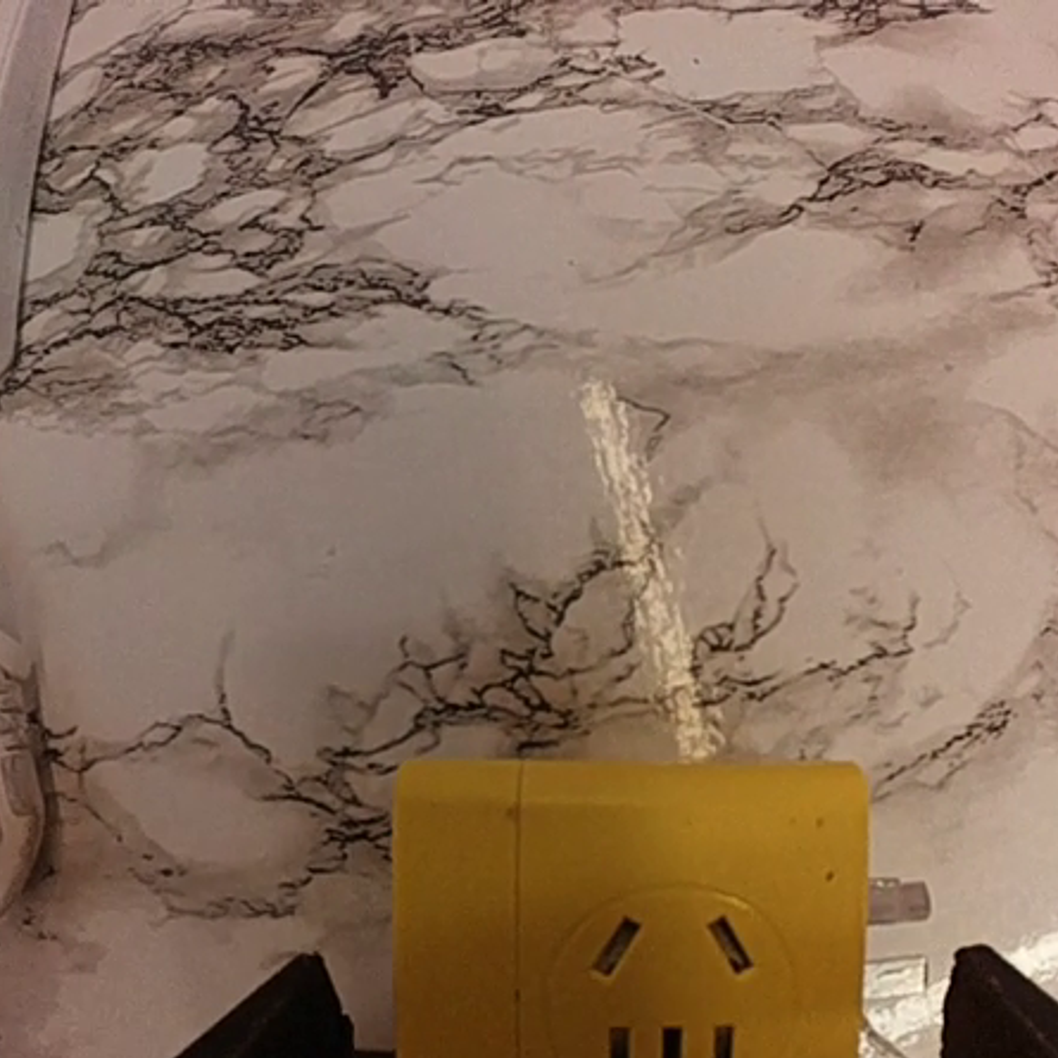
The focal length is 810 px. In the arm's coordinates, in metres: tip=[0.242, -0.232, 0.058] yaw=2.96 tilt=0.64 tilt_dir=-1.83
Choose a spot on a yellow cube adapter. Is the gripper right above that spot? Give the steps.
Yellow cube adapter: pixel (624, 940)
Where the gripper would land: (643, 1004)
Gap right in the image ≈ -0.003 m
Gap up in the image ≈ 0.010 m
Image right, in the arm's axes = (cos(yaw), sin(yaw)) = (cos(2.96), sin(2.96)) = (-0.984, 0.181)
Image up, in the arm's axes = (-sin(yaw), cos(yaw)) = (-0.181, -0.984)
Move = gap right × image right + gap up × image up = -0.003 × (-0.984, 0.181) + 0.010 × (-0.181, -0.984) = (0.001, -0.010) m
New position = tip + move = (0.242, -0.232) + (0.001, -0.010) = (0.243, -0.242) m
Distance to move = √(0.001² + (-0.010)²) = 0.010 m
Lined up (within 0.02 m)? 0.010 < 0.02, so yes
